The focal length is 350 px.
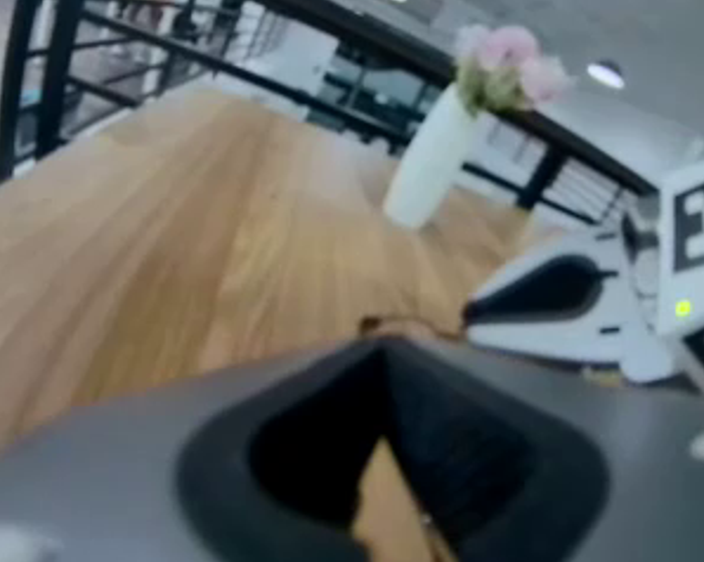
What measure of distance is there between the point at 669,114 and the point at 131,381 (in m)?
7.117

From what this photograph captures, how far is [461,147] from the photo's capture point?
16.46 inches

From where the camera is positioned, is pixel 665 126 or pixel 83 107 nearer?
pixel 83 107

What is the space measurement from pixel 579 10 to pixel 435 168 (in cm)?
578.6

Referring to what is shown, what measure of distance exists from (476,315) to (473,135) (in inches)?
11.24

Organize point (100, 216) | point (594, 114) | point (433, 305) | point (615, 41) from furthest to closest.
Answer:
point (594, 114)
point (615, 41)
point (433, 305)
point (100, 216)

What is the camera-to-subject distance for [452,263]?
0.455 meters

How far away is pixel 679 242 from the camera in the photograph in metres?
0.123

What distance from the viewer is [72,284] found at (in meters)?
0.200

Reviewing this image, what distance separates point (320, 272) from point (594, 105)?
7.030 meters

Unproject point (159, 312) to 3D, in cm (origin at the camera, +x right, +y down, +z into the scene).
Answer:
(-12.1, 2.5, 22.2)

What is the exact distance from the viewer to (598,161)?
928 millimetres

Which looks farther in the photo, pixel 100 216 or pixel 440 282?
pixel 440 282

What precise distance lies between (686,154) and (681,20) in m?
2.324

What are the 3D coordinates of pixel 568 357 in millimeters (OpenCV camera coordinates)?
(110, 46, 174)

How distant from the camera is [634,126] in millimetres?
4591

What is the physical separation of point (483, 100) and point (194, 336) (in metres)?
0.386

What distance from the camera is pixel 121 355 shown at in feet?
0.622

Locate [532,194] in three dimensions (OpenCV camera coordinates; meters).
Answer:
(0.556, -0.240, 0.997)

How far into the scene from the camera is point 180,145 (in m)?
0.387

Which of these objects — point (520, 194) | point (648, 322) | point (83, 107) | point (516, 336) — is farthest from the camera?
point (83, 107)

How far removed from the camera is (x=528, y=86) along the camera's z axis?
0.310 meters
